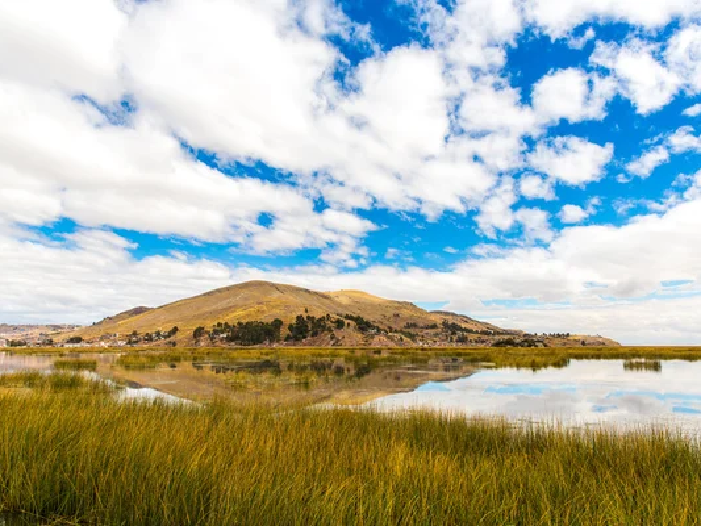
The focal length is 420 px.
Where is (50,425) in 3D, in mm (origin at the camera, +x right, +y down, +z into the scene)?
(-6093, 3323, 8627)

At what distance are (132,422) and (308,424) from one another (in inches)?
161

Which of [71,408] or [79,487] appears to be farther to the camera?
[71,408]

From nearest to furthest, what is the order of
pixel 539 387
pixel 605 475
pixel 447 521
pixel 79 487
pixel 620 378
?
pixel 447 521 → pixel 79 487 → pixel 605 475 → pixel 539 387 → pixel 620 378

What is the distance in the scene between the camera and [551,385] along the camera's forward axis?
94.0 ft

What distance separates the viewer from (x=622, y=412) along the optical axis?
18.2 meters

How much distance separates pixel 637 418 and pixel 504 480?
44.8 feet

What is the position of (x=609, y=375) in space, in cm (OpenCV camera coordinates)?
(2273, 994, 3600)

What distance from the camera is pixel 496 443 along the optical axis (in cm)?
1008

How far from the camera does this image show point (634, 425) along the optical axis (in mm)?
14491

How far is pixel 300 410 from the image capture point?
44.2ft

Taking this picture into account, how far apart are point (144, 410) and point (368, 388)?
16048 mm

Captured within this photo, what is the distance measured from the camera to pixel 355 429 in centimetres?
1119

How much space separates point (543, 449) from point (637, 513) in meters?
4.83

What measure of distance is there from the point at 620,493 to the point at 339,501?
4682 mm

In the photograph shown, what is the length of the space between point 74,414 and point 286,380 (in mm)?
20747

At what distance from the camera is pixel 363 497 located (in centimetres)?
569

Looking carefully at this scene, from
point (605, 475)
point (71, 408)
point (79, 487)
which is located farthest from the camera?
point (71, 408)

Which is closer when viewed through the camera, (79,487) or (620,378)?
(79,487)

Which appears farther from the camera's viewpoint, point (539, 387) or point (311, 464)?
point (539, 387)

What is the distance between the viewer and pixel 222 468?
6.69 m

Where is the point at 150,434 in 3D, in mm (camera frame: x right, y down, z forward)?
(-4001, 3458, 8451)

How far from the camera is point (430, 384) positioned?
29772 millimetres
